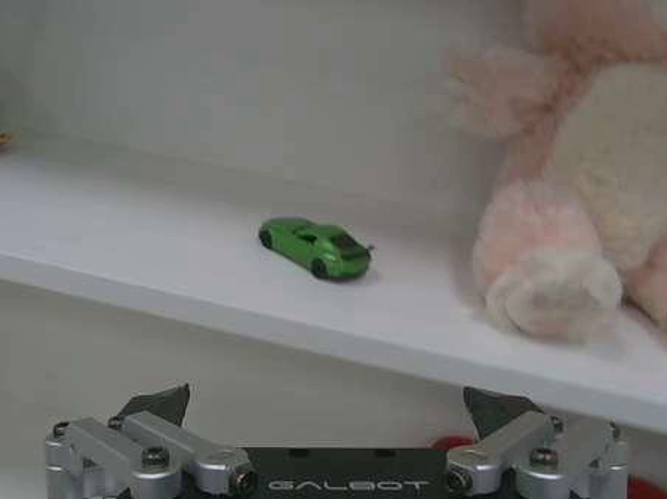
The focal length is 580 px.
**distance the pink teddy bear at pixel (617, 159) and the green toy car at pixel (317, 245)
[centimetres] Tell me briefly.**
19.4 centimetres or so.

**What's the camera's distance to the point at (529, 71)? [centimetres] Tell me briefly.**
Around 40.4 centimetres.

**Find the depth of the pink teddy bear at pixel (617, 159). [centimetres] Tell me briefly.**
It's 37.2 centimetres away.

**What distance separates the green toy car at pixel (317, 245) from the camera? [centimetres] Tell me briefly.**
About 37.9 centimetres from the camera.

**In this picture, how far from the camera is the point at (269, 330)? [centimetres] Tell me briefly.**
That's 32.8 centimetres.

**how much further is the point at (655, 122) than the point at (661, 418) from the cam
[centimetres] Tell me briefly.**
By about 7.1 centimetres.

